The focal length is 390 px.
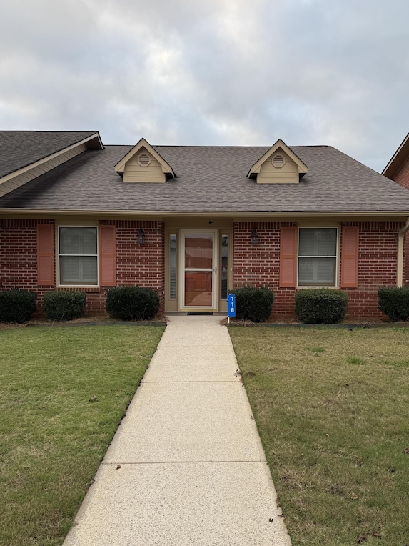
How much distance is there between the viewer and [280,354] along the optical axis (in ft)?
22.0

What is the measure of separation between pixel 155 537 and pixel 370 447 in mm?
2070

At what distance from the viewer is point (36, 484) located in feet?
9.65

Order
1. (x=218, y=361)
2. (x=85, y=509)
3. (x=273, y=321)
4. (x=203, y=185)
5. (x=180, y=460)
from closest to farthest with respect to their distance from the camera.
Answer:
(x=85, y=509) < (x=180, y=460) < (x=218, y=361) < (x=273, y=321) < (x=203, y=185)

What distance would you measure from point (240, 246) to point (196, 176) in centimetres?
325

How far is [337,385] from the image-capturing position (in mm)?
5129

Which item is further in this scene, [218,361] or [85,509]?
[218,361]

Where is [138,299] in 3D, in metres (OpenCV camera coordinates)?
(-1.59, 0.65, 9.59)

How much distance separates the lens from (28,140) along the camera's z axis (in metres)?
14.0

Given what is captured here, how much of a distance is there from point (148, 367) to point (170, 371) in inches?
15.3

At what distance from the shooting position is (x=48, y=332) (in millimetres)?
8485

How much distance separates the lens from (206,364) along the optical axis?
6.27m

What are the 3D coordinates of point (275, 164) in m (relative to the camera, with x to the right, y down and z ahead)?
(2.12, -3.23, 11.76)

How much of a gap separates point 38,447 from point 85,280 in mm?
7540

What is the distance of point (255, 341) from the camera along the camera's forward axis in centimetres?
769

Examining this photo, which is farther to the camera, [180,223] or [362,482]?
[180,223]

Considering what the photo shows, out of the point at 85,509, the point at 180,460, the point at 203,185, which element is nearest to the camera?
the point at 85,509

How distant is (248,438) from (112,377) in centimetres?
237

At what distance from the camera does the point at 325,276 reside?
10.6 meters

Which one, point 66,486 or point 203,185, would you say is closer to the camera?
point 66,486

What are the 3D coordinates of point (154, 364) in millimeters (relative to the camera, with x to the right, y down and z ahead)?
(-798, 1456, 6284)

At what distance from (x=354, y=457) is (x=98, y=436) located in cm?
233

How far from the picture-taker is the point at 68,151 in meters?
13.7
